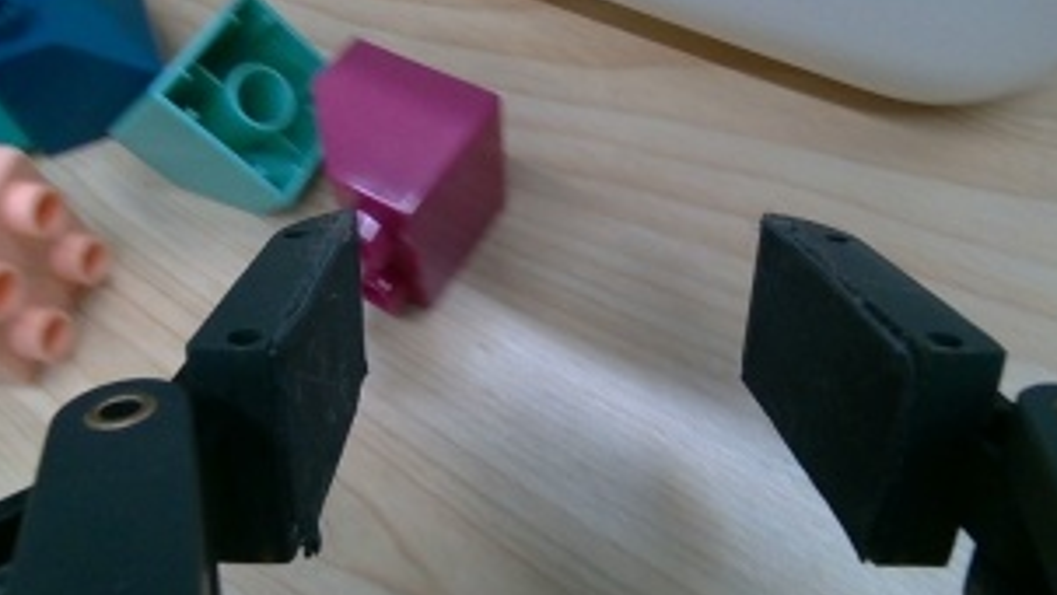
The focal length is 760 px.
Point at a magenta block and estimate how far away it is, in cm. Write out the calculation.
Pixel: (407, 120)
Opposite edges: (404, 61), (422, 301)
Size in the image = sqrt((422 - 404)**2 + (301 - 61)**2) = 241 px
Actual size ~ 4.3 cm
Distance from the camera = focal length * actual size / size in the image = 760 * 4.3 / 241 = 13.6 cm
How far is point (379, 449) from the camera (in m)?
0.129
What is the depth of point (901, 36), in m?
0.143
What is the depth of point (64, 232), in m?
0.138
